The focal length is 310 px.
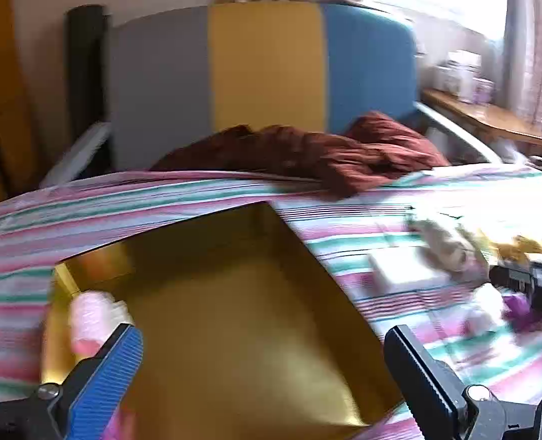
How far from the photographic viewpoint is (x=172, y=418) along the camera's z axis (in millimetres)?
215

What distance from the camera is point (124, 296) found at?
0.32 meters

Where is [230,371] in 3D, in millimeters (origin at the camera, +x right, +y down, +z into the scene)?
(-36, 137, 255)

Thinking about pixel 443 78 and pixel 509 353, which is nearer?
pixel 509 353

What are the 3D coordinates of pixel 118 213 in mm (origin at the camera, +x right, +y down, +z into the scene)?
(-249, -13, 462)

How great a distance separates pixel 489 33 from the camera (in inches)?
45.33

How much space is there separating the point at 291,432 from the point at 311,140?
1.409 feet

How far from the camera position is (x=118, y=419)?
0.21m

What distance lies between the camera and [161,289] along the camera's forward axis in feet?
1.09

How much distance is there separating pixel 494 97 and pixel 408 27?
0.81 m

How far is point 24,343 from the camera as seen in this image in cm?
25.9

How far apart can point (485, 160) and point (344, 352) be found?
2.578 ft

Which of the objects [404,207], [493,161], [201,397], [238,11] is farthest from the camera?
[238,11]

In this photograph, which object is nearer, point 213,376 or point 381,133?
point 213,376

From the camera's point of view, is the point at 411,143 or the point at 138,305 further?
the point at 411,143

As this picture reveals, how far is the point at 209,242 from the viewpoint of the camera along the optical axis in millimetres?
374

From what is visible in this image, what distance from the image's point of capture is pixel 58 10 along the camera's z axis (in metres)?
0.84

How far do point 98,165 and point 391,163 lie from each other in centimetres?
95.6

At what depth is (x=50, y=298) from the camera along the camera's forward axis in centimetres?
25.4

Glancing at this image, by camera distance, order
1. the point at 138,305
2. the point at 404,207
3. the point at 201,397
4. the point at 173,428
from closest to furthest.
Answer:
the point at 173,428 < the point at 201,397 < the point at 138,305 < the point at 404,207

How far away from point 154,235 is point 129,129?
2.554ft

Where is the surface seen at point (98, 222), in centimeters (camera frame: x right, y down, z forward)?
(-27.8, 0.1, 44.4)

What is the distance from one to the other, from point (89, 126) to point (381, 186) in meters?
1.03
